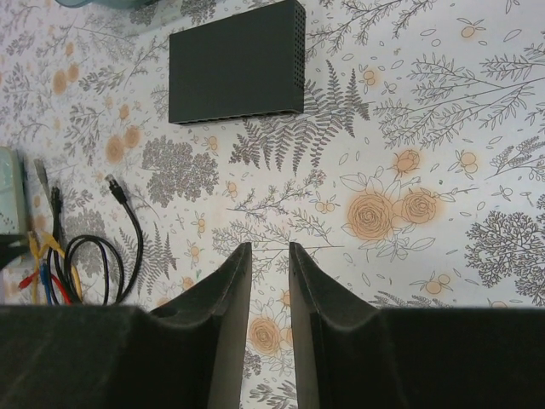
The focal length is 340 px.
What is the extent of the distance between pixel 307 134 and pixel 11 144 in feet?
2.000

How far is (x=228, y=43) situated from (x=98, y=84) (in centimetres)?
25.9

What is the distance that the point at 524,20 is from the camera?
23.8 cm

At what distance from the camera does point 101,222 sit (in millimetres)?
492

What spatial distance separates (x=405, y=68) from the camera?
27.8 cm

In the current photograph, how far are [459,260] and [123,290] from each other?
1.393ft

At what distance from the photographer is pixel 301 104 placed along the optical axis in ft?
1.052

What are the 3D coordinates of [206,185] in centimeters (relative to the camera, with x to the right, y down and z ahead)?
(-7.7, -2.7, 38.9)

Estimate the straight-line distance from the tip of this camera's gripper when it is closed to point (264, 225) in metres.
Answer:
0.203

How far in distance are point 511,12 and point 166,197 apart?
380 millimetres

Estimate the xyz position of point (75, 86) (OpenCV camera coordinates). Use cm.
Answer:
(-30.7, -18.9, 51.4)

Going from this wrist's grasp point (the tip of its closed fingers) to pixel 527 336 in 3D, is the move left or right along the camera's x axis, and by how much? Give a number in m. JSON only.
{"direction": "right", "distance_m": 0.026}

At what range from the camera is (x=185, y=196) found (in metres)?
0.406

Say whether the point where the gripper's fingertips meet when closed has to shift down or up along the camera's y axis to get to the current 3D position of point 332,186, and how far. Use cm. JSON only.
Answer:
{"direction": "up", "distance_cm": 4.0}

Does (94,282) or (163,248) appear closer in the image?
(163,248)

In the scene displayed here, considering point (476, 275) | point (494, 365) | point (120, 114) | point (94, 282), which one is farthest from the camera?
point (94, 282)

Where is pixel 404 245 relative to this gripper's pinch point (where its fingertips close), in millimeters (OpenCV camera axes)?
(114, 13, 135)

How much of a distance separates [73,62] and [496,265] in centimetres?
61.0

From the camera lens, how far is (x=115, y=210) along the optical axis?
475 millimetres

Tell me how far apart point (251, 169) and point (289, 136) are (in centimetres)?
5.5

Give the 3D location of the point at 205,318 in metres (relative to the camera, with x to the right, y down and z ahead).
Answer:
(-0.014, 0.023, 0.069)

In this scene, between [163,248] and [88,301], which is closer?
[163,248]

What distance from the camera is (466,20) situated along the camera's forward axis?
255 mm

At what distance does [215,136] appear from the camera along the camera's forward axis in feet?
1.245

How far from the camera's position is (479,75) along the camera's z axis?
9.95 inches

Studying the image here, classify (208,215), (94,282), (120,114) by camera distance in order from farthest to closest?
1. (94,282)
2. (120,114)
3. (208,215)

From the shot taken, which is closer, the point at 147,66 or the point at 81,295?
the point at 147,66
